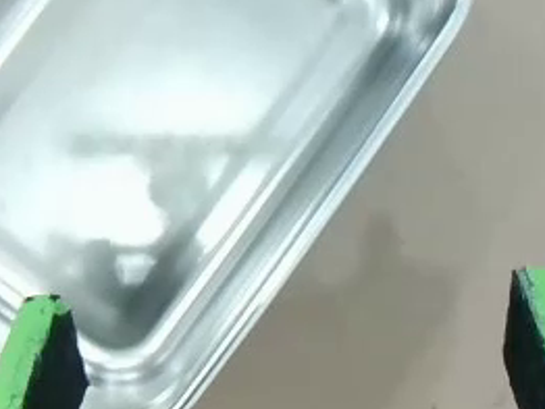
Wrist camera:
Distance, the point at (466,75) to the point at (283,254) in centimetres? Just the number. 9.6
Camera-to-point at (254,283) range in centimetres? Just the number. 24.0
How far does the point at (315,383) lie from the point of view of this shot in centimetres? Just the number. 25.9
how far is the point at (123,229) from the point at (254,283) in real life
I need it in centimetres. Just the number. 4.7
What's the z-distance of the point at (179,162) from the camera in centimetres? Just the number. 25.0
